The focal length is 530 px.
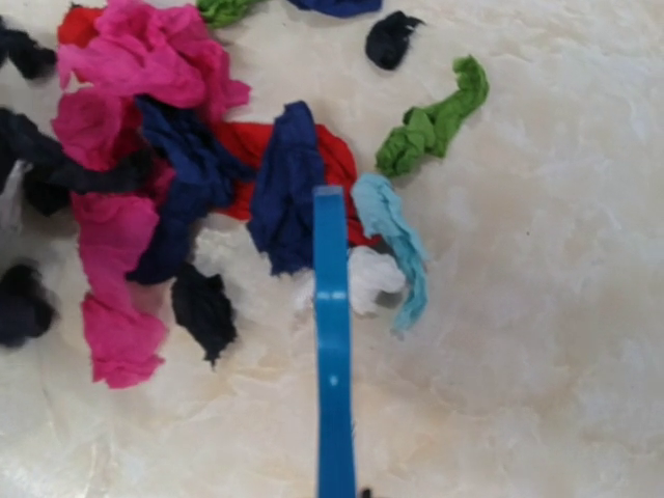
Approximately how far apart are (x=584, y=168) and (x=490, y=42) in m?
0.093

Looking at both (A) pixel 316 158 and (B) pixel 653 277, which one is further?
(B) pixel 653 277

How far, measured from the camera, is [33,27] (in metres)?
0.272

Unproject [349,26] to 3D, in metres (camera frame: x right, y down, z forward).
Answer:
(0.013, -0.127, 0.289)

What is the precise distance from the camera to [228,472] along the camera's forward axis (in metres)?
0.236

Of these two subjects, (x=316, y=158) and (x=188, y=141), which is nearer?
(x=188, y=141)

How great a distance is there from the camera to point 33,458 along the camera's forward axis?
0.228 m

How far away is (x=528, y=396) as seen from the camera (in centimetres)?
25.7

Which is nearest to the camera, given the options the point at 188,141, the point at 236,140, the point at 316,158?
the point at 188,141

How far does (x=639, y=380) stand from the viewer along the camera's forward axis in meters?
0.265

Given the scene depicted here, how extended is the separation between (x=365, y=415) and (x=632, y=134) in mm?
232

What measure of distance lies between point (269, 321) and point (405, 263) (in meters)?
0.071

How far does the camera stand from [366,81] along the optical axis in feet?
0.928

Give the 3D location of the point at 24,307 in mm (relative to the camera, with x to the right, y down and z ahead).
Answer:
(-141, 27, 226)

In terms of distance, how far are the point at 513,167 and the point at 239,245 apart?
0.154 meters

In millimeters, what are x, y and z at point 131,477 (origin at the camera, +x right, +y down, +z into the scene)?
(-93, 109, 231)

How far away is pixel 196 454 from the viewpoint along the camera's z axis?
0.237m

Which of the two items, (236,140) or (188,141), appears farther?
(236,140)

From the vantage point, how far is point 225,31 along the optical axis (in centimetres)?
28.1

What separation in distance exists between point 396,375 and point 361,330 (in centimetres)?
2.8

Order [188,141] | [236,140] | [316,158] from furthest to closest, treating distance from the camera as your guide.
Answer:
1. [236,140]
2. [316,158]
3. [188,141]

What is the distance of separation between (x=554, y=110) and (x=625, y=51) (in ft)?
0.261

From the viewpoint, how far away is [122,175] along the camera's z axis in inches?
8.39
